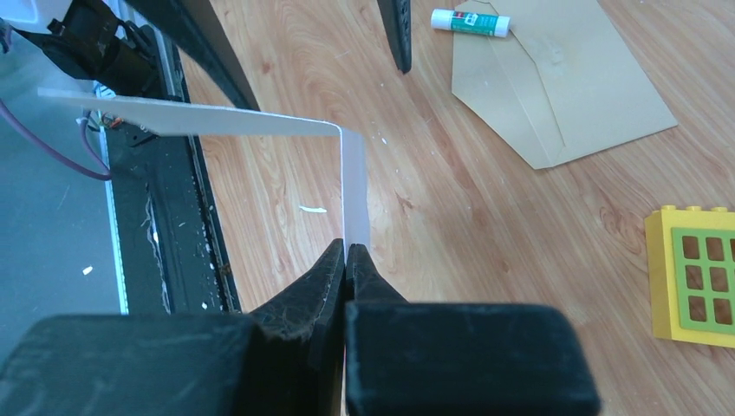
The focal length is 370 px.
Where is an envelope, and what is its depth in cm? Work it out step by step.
Position in the image: (555, 84)
Edge pixels: (461, 100), (626, 46)
Span in the image = √((626 - 461)² + (100 - 46)²) = 174 px
Physical span ≈ 16.3 cm
Depth = focal length × physical span / span in the image = 370 × 16.3 / 174 = 34.7 cm
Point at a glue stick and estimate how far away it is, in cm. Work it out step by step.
Position in the image: (488, 25)
Edge pixels: (431, 18), (508, 27)
Span in the image = √((508 - 431)² + (27 - 18)²) = 78 px
Physical span ≈ 8.3 cm
Depth = focal length × physical span / span in the image = 370 × 8.3 / 78 = 39.4 cm
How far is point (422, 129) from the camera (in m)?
0.39
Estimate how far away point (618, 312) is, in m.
0.30
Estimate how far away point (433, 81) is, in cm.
40.5
